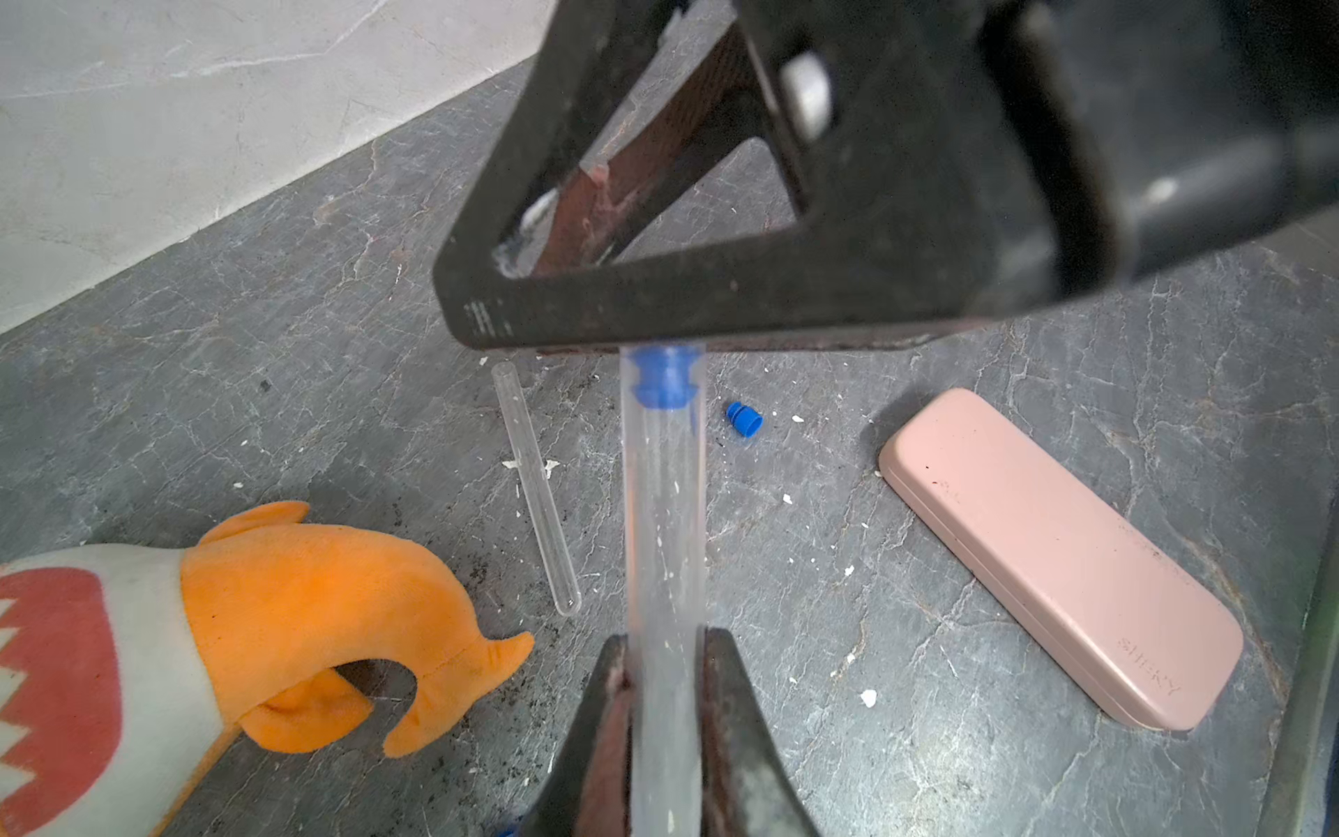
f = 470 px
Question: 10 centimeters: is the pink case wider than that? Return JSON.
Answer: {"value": false}

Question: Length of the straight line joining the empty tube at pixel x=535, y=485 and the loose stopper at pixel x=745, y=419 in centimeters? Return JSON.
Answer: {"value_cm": 13.0}

